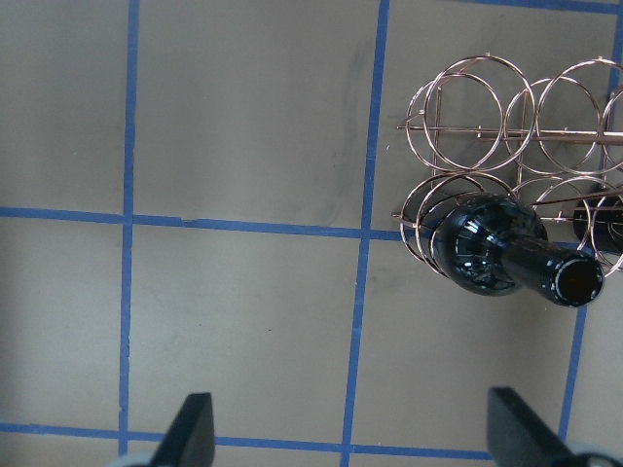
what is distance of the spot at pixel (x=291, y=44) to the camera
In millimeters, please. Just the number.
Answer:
441
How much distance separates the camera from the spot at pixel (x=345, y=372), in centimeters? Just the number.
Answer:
48.5
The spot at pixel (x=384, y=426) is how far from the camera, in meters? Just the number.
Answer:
0.493
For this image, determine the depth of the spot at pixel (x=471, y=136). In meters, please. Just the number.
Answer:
0.454
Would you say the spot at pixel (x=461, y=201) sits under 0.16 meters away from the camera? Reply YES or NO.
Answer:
NO
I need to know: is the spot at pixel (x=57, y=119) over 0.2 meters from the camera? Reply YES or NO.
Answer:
YES
